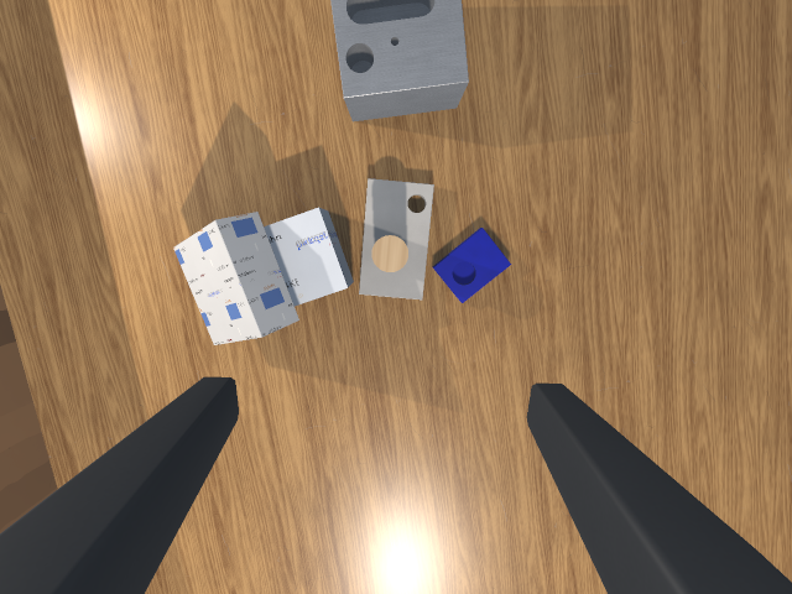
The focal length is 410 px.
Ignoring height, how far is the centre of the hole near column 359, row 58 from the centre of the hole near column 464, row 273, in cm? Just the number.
21.0
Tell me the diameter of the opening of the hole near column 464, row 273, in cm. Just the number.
2.5
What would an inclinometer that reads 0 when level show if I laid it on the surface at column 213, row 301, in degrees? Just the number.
40
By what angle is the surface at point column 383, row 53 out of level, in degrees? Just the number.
0
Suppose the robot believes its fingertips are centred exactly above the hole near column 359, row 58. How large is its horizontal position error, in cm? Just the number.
19.2
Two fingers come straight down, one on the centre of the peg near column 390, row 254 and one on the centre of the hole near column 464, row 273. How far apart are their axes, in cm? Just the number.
7.9
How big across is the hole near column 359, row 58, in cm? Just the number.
2.3
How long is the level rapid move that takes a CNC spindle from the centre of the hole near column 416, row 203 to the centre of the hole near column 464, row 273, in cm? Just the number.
8.7
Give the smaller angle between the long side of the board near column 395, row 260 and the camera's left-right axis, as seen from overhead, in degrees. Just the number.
85
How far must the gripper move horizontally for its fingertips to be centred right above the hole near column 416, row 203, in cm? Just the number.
8.1
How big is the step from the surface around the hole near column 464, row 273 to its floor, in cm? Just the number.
0.7
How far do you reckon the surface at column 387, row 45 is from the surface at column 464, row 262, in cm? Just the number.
21.1
